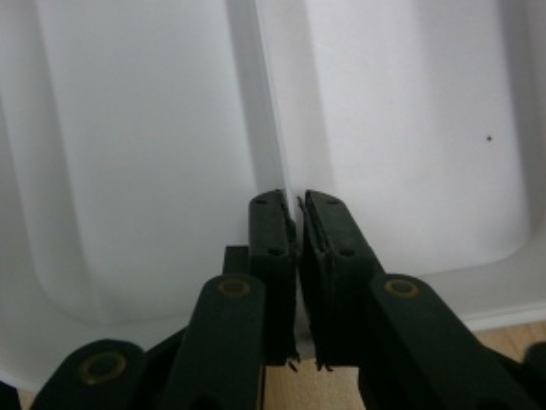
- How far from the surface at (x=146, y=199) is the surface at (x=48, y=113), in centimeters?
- Around 4.8 centimeters.
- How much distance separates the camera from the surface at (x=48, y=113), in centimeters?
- 14.5 centimeters from the camera.
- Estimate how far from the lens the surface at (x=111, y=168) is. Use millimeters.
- About 149 millimeters.
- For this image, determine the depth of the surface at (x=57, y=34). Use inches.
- 5.5 inches or so.
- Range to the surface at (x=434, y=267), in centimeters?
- Maybe 15.4 centimeters.
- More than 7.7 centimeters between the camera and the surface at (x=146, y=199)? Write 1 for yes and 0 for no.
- 1
